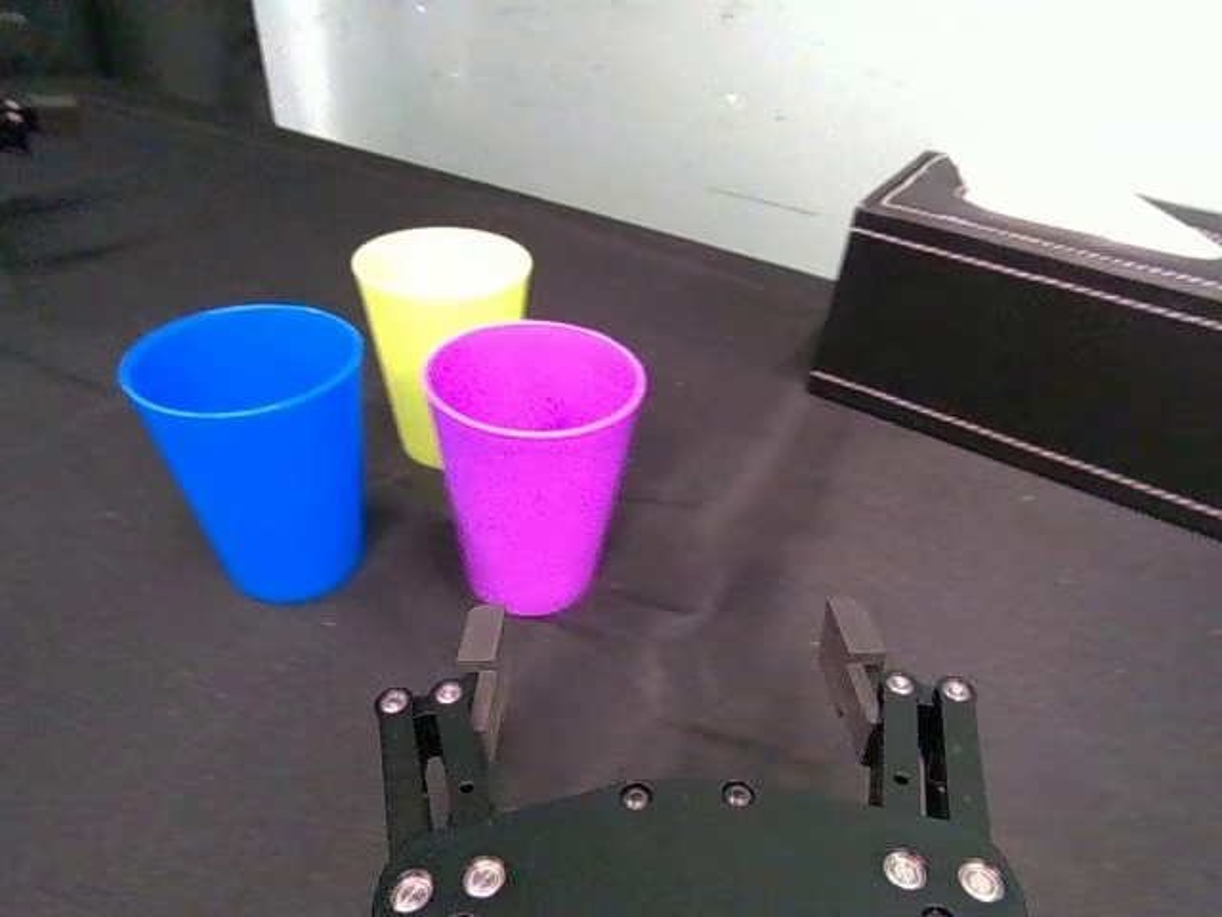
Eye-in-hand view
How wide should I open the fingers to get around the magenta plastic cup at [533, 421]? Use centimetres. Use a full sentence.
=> The span of the magenta plastic cup at [533, 421] from edge to edge is 5.4 centimeters.
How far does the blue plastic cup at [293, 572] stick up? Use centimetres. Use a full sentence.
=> The blue plastic cup at [293, 572] rises 8.2 centimeters from the table.
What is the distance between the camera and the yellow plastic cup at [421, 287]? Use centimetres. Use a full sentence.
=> From the viewpoint of this photo, the yellow plastic cup at [421, 287] is 30.2 centimeters away.
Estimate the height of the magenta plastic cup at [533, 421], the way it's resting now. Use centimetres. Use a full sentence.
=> In this pose, the height of the magenta plastic cup at [533, 421] is 8.2 centimeters.
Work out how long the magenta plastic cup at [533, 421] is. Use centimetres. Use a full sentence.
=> Taking its longest dimension, the magenta plastic cup at [533, 421] measures about 9.3 centimeters.
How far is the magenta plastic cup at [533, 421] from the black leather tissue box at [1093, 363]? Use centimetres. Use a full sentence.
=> The actual distance between the magenta plastic cup at [533, 421] and the black leather tissue box at [1093, 363] is close to 22.6 centimeters.
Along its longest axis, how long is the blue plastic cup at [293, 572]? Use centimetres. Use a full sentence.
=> Based on the photo, the length of the blue plastic cup at [293, 572] is estimated at 9.0 centimeters.
